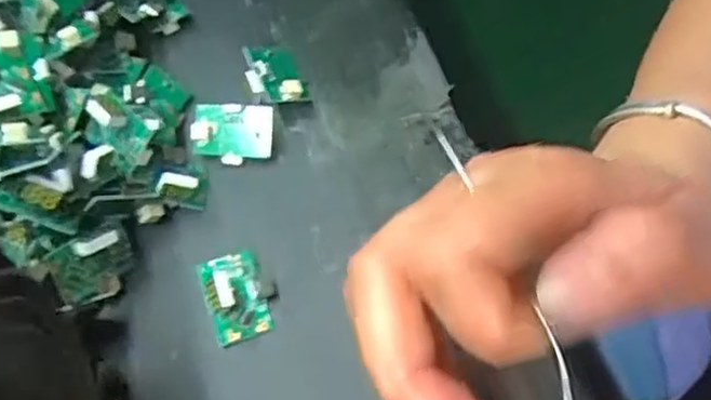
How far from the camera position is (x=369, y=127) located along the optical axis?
304mm

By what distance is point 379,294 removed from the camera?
176 millimetres

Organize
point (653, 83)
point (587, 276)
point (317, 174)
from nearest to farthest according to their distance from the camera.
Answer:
1. point (587, 276)
2. point (317, 174)
3. point (653, 83)

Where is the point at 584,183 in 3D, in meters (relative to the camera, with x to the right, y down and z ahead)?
(0.054, -0.004, 0.176)

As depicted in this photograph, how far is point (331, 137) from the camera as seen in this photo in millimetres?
302

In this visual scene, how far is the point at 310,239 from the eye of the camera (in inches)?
11.00

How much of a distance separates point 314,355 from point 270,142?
90 mm

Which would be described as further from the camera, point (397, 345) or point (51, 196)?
point (51, 196)

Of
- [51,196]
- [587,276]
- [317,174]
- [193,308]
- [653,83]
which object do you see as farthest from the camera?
[653,83]

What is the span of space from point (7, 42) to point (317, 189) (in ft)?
0.424

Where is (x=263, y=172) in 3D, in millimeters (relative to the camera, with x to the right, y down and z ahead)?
(-37, -11, 294)

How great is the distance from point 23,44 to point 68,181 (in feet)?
0.209

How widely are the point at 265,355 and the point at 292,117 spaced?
101 mm

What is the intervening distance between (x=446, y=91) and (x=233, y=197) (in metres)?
0.103

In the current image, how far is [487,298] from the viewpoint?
0.539 ft

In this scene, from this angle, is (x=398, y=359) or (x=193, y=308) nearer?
(x=398, y=359)

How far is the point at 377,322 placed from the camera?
175 millimetres

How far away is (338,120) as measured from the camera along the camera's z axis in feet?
1.004

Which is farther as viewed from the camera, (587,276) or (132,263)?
(132,263)

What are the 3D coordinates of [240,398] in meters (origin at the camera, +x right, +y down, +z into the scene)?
(-0.039, 0.066, 0.248)

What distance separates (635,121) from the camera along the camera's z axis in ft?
0.873

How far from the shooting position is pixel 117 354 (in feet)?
0.848

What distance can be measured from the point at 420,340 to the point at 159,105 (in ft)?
0.564
